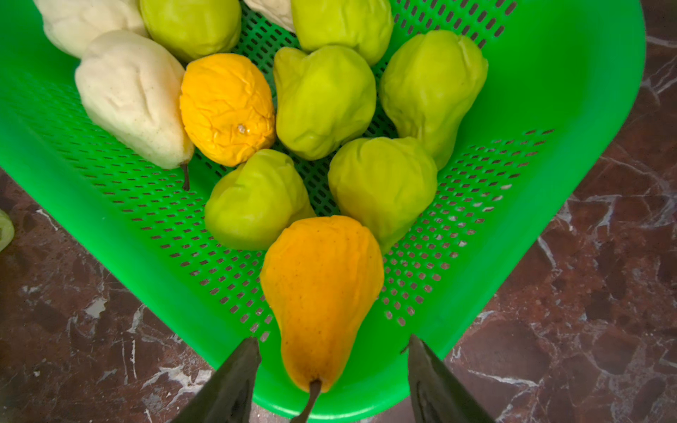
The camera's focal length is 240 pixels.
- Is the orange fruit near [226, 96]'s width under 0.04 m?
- No
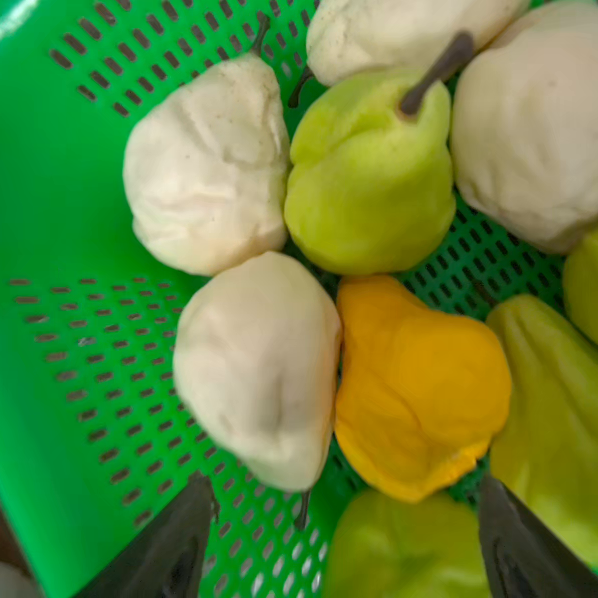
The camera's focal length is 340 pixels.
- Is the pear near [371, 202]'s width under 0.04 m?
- No
